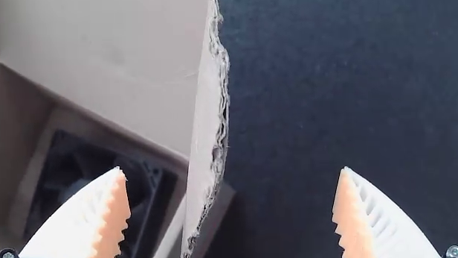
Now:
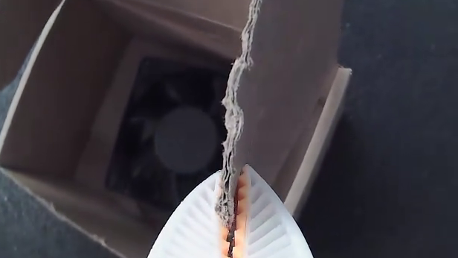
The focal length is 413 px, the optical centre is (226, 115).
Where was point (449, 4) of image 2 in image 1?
[335, 23]
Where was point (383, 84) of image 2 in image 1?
[266, 115]
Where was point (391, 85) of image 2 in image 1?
[274, 114]
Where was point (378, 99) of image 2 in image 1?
[261, 130]
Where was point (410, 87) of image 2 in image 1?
[295, 113]
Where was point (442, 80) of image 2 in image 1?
[330, 100]
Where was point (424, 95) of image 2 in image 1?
[310, 118]
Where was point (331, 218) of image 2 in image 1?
[227, 247]
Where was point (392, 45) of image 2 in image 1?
[274, 75]
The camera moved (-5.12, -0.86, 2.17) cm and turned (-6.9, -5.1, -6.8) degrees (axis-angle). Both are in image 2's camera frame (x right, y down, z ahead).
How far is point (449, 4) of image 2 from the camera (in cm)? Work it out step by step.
Same point in image 1: (335, 23)
Lens distortion: too large to triangulate
Estimated depth: about 25.9 cm
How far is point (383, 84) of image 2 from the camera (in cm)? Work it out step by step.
Same point in image 1: (266, 115)
Lens distortion: too large to triangulate
Estimated depth: about 26.0 cm
